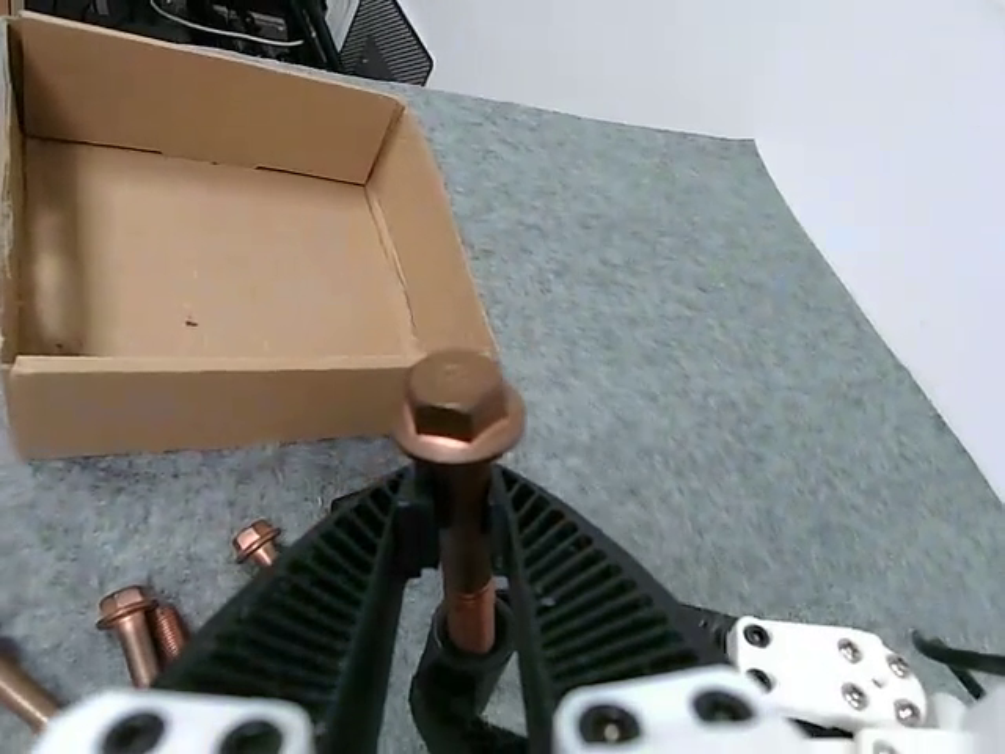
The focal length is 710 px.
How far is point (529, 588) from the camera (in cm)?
9.7
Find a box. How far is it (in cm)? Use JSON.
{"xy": [236, 263], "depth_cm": 40.6}
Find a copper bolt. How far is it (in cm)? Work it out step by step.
Location: (127, 608)
Opposite edges: (123, 590), (130, 677)
Apparent size = sqrt((130 - 123)**2 + (677 - 590)**2) = 87 px
Physical size ~ 3.2 cm
Distance = focal length * physical size / apparent size = 710 * 3.2 / 87 = 26.1 cm
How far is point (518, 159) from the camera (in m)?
0.60
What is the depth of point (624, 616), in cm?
9.2
